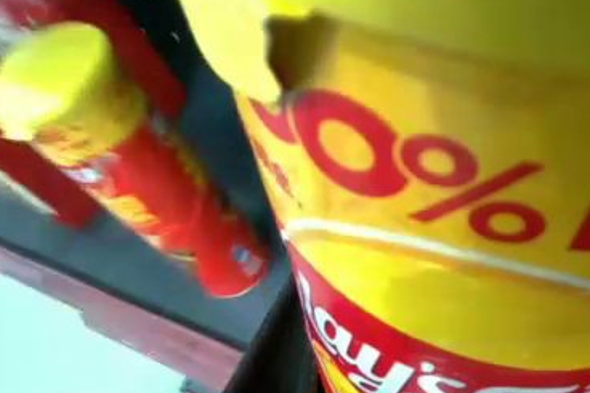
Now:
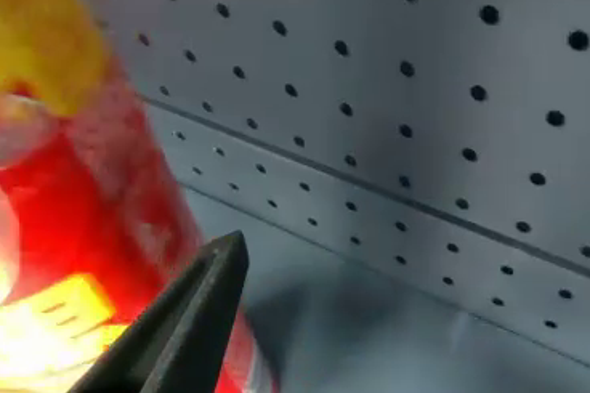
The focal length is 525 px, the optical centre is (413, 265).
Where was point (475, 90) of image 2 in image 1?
out of view
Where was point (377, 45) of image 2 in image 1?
out of view
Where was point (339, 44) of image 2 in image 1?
out of view
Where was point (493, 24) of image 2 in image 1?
out of view
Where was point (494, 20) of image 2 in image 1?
out of view
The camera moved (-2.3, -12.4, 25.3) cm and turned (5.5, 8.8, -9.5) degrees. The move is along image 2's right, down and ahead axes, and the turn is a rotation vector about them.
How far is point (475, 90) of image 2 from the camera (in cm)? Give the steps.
Match in image 1: out of view, so can't triangulate
Depth ≈ 16.8 cm
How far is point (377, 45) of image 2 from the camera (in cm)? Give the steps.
Match in image 1: out of view, so can't triangulate
Depth ≈ 16.9 cm
